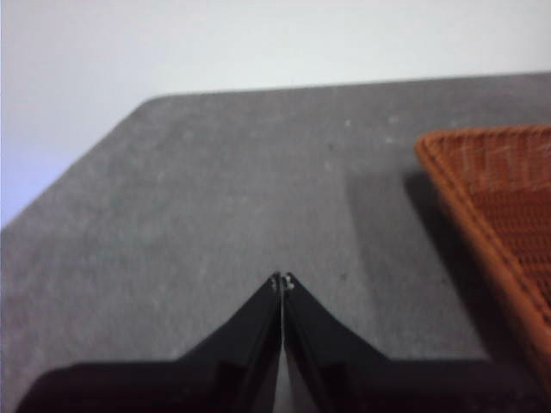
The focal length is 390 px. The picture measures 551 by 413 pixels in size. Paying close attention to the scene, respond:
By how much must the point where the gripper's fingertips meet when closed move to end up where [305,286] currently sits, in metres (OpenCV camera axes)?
(0.018, 0.034, 0.167)

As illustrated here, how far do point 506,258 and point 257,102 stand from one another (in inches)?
21.31

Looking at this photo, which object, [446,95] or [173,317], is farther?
[446,95]

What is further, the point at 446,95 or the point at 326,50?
the point at 326,50

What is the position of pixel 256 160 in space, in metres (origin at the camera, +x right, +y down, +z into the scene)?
(-0.032, -0.058, 0.487)

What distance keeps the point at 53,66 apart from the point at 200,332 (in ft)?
2.249

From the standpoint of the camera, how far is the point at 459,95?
636 mm

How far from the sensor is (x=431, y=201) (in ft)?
1.258

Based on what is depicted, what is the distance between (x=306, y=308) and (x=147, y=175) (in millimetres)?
416

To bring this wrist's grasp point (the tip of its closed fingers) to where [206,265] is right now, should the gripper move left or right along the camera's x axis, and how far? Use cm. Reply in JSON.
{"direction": "left", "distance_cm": 6.3}

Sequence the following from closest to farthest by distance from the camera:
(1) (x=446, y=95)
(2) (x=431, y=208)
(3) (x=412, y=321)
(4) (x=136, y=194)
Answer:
(3) (x=412, y=321)
(2) (x=431, y=208)
(4) (x=136, y=194)
(1) (x=446, y=95)

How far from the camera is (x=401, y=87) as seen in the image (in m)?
0.694

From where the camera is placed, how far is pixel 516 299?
0.193 metres

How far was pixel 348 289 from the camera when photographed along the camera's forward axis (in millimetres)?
294

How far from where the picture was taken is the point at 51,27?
27.39 inches

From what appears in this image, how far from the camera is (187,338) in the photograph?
0.874ft

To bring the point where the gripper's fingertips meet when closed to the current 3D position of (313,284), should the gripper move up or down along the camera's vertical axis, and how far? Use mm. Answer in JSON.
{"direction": "down", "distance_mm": 33}

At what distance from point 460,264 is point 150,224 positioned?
11.10 inches

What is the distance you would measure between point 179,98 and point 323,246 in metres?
0.525

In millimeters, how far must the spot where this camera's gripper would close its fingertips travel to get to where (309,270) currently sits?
184

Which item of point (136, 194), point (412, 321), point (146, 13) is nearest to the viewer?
point (412, 321)

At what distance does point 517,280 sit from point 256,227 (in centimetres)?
22.1

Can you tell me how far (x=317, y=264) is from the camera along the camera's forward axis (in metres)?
0.319

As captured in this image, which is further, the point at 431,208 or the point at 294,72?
the point at 294,72

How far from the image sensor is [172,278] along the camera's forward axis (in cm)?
31.7

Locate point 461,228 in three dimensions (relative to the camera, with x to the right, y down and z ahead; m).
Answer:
(0.118, 0.014, 0.259)

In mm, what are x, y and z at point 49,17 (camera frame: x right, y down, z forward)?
(-408, -334, 687)
